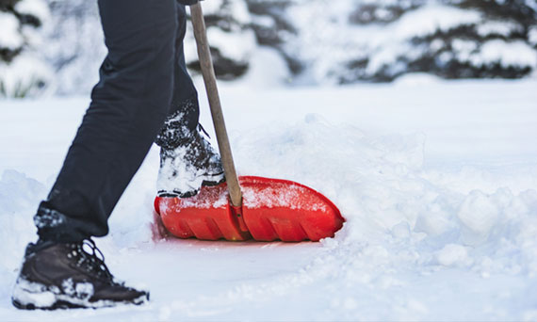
### i need the depth for the red snow shovel located at [247, 191]
Answer in cm. Reply in plain English.
Roughly 223 centimeters from the viewpoint.

### i need the depth for the boot sole located at [65, 300]
Answer in cm. Reply in plain English.
Roughly 177 centimeters from the viewpoint.

### i need the depth for the snow-covered boot located at [69, 279]
Answer in cm. Reply in plain English.
Roughly 177 centimeters from the viewpoint.

### i need the depth for the shovel handle located at [215, 104]
Answer in cm. Reply in plain English.
Roughly 208 centimeters from the viewpoint.

### i need the depth for the point at [534, 179]
Answer in cm. Reply in plain English.
Roughly 234 centimeters from the viewpoint.

### i need the depth for the point at [259, 168]
Answer in cm. Reply in plain English.
Roughly 231 centimeters from the viewpoint.

### Which of the point at [383, 147] and the point at [74, 260] is at the greater distance from the camera? Reply in plain English.
I'd go with the point at [383, 147].

### How far are the snow-covered boot located at [69, 279] and the boot sole located at [65, 300] from each other (cm)? Reply in plain English.
Just about 5 centimeters.

